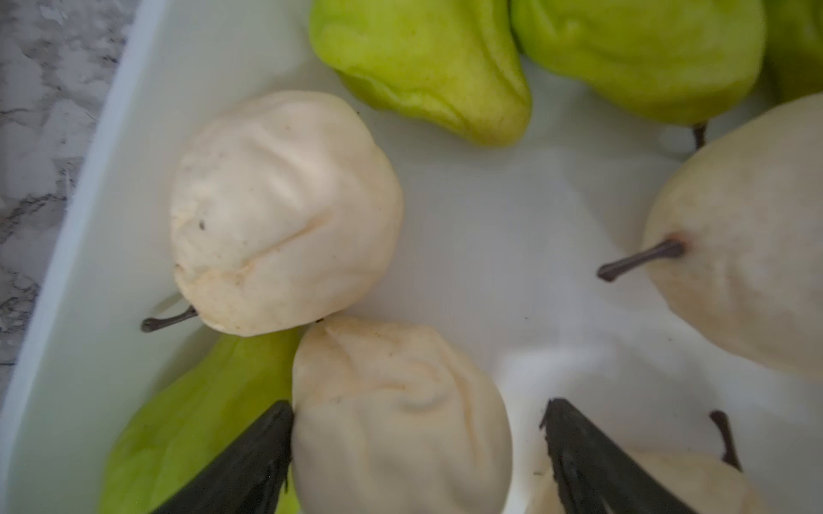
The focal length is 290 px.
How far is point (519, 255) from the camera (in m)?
0.131
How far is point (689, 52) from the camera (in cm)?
8.2
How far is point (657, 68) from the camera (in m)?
0.088
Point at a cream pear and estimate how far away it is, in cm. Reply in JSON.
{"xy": [396, 413], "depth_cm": 7.9}
